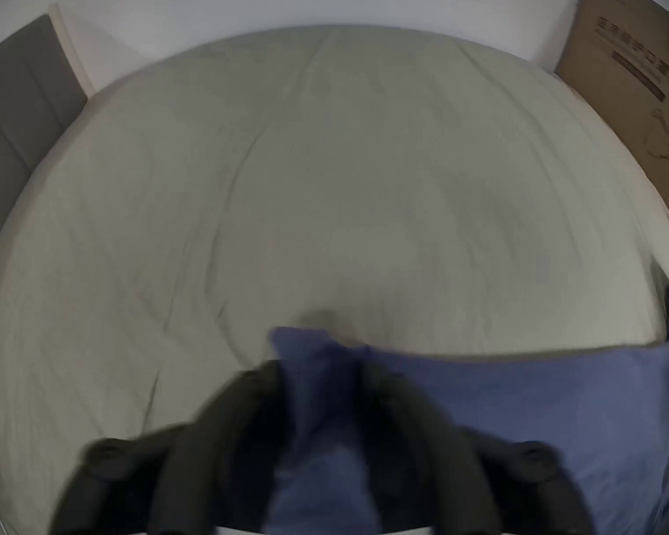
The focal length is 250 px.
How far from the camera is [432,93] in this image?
0.217m

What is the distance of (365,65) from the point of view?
25.0 cm

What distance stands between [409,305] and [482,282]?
4.7cm

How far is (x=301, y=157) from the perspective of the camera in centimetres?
16.6

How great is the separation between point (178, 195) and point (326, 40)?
1.256 feet

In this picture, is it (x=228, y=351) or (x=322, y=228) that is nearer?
(x=228, y=351)

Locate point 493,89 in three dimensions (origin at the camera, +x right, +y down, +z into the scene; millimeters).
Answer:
(222, -240, 241)

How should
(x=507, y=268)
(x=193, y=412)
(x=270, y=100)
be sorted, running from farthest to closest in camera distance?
(x=270, y=100)
(x=507, y=268)
(x=193, y=412)

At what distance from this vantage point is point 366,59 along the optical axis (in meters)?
0.260

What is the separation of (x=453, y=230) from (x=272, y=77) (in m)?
0.269

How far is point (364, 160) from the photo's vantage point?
0.541 ft

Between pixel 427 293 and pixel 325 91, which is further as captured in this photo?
pixel 325 91

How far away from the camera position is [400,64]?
0.837 ft

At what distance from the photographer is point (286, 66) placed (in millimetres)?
252

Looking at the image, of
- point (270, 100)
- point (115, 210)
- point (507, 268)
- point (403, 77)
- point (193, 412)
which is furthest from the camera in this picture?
point (403, 77)

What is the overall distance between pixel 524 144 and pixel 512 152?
0.111 ft

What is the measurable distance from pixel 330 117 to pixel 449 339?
189 mm

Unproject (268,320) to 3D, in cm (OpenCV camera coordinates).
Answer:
(-3.2, 2.6, 11.8)

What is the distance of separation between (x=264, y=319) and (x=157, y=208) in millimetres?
121

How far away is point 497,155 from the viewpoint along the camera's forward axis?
174 millimetres

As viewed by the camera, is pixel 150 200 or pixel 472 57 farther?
pixel 472 57

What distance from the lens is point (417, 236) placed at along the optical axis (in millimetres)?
138

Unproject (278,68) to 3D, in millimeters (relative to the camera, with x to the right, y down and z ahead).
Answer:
(-70, -257, 250)
